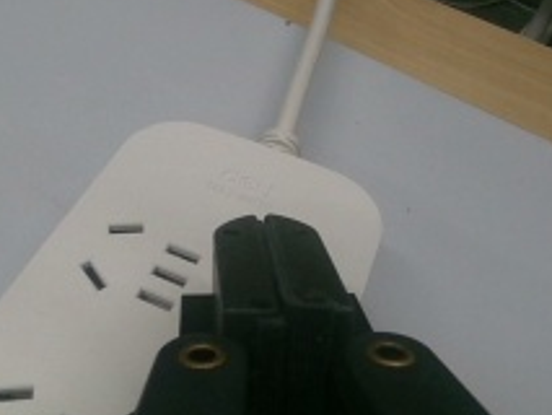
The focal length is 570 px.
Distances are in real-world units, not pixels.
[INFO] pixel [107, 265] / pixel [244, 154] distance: 4.7 centimeters
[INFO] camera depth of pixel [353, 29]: 27.9 centimeters
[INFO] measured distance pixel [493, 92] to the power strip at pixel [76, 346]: 22.1 centimeters
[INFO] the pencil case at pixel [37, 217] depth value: not visible
